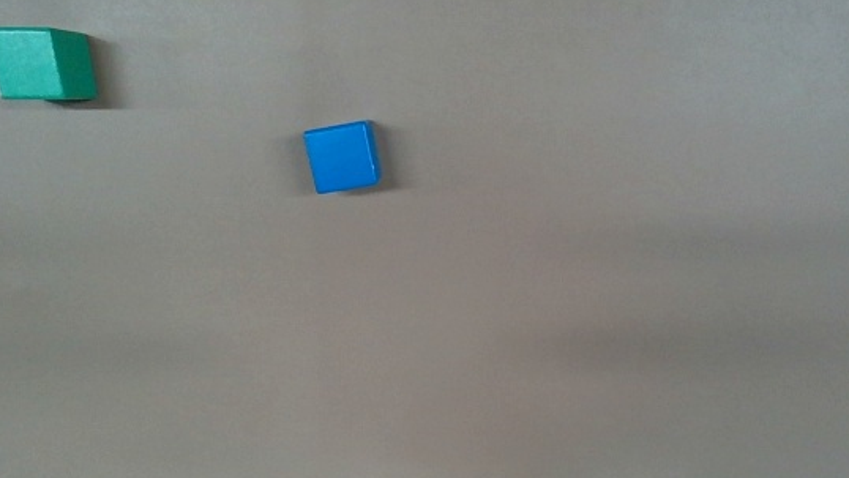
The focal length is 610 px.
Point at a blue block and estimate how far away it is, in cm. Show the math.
Position in the image: (341, 150)
Edge pixels: (310, 163), (375, 151)
Apparent span = sqrt((375 - 310)^2 + (163 - 151)^2) = 66 px
True span ≈ 5.3 cm
Depth = focal length * true span / apparent span = 610 * 5.3 / 66 = 49.0 cm
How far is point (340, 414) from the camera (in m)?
0.610
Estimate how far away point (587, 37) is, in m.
0.496
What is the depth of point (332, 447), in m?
0.623
